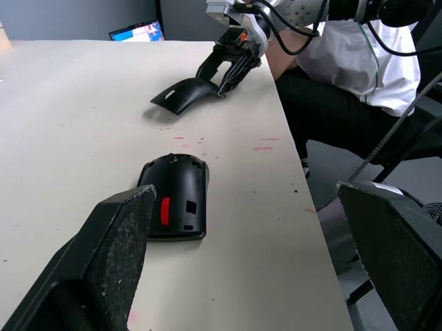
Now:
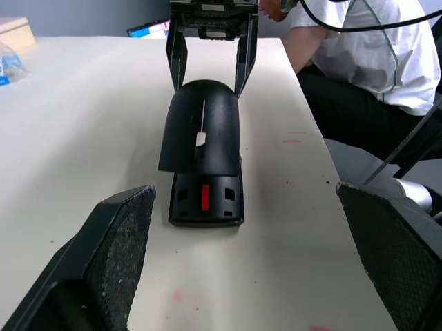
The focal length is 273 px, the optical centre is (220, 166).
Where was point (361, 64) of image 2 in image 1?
[343, 66]
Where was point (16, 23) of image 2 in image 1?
out of view
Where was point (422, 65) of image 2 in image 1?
[402, 67]
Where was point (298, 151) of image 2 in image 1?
[268, 158]
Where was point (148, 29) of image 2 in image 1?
[132, 32]
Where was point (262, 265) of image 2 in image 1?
[221, 280]
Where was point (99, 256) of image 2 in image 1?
on the gripper
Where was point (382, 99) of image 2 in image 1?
[364, 101]
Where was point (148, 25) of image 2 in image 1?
[131, 28]
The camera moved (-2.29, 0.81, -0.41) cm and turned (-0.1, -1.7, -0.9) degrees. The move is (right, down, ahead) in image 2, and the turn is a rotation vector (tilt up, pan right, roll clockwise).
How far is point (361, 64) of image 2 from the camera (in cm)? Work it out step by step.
In image 1: (343, 66)
Lens distortion: small
Without the rotation = (343, 66) rotated by (0.1, 1.7, 0.9) degrees = (355, 66)
Parallax in x = 355 - 361 = -6 px, too small to triangulate
Depth: about 82.3 cm
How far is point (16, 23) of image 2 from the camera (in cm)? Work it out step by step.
In image 1: out of view, so can't triangulate
Depth: about 66.5 cm
